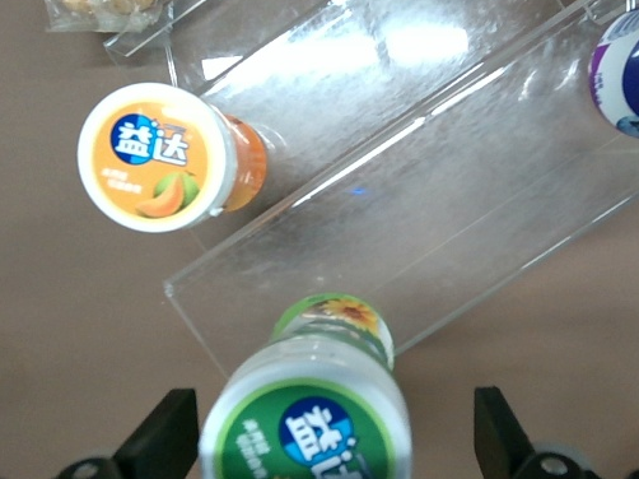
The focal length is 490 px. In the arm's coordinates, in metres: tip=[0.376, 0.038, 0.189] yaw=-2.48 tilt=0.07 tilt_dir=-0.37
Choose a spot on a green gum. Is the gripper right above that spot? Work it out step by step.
Green gum: at (306, 442)
Where the gripper would land: (340, 394)
Gap right in the picture ≈ -0.005 m
Gap up in the picture ≈ 0.001 m
Picture right, in the arm's axes = (cos(yaw), sin(yaw)) = (cos(-2.48), sin(-2.48)) = (-0.789, -0.614)
Picture up, in the arm's axes = (-sin(yaw), cos(yaw)) = (0.614, -0.789)
Move = gap right × picture right + gap up × picture up = -0.005 × (-0.789, -0.614) + 0.001 × (0.614, -0.789) = (0.005, 0.002) m
Goal = tip + move = (0.376, 0.038) + (0.005, 0.002) = (0.381, 0.040) m
Distance to move = √(0.005² + 0.002²) = 0.005 m
Lined up (within 0.02 m)? 0.005 < 0.02, so yes
